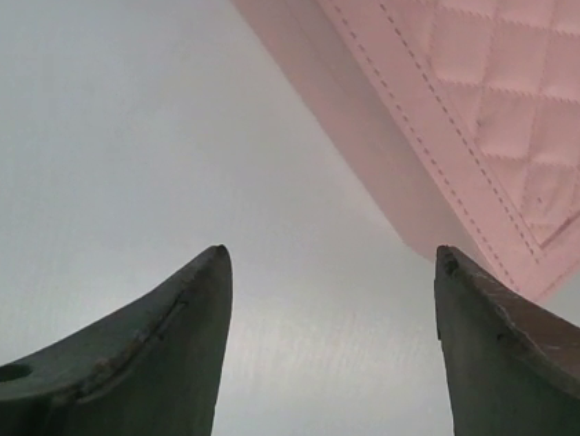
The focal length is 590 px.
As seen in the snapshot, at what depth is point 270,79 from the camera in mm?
282

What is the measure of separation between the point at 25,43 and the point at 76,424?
22.9 cm

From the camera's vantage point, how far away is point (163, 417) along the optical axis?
0.092m

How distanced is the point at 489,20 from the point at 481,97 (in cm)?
2.6

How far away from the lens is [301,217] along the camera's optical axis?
0.303 metres

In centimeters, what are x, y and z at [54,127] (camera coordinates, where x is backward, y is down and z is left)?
(-26.4, -4.0, 10.2)

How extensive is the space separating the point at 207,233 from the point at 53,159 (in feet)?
0.251

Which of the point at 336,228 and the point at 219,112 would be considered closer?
the point at 219,112

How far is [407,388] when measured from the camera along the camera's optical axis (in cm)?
34.4

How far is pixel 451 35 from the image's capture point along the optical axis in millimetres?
189

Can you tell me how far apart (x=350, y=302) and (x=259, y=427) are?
8.2 cm

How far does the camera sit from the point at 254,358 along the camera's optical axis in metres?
0.315

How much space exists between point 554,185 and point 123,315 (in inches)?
6.68

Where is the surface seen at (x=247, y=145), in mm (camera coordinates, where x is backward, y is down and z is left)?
(-287, -35, 20)

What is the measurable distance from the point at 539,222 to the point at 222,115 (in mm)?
150

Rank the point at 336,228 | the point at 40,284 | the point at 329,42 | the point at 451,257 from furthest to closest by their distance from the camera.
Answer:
the point at 336,228, the point at 40,284, the point at 329,42, the point at 451,257

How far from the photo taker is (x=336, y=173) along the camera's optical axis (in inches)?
11.89

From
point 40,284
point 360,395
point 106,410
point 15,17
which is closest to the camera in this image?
point 106,410

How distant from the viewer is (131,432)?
7.9 cm

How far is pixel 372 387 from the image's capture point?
33.8 cm

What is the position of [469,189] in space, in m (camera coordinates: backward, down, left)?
(-0.204, -0.010, -0.063)

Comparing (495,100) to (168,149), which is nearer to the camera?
(495,100)
